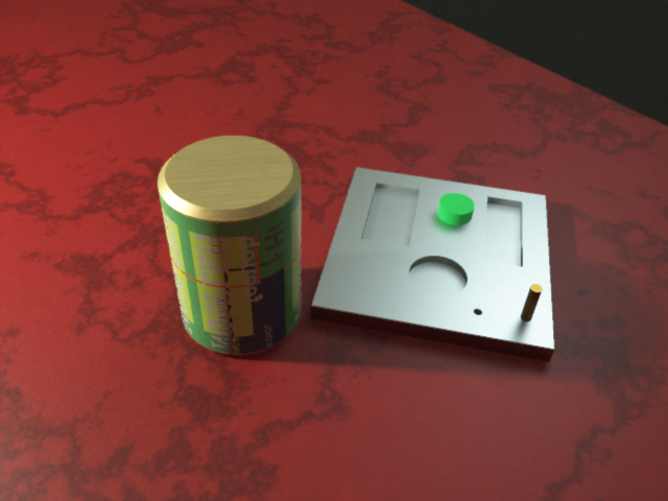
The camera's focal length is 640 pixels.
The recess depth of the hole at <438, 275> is 0.6 centimetres.
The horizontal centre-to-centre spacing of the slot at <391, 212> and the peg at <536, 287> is 12.5 centimetres.
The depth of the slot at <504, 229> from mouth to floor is 0.6 centimetres.
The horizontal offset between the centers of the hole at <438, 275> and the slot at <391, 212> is 6.9 centimetres.
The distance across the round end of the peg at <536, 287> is 0.7 centimetres.
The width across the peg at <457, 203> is 2.5 centimetres.
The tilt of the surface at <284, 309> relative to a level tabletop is 90°.
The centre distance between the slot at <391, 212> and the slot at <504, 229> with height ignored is 8.1 centimetres.
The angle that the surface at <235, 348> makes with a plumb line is 0°.
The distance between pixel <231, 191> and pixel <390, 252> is 15.1 centimetres.
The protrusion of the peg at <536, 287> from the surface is 2.6 centimetres.
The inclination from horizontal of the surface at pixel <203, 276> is 90°.
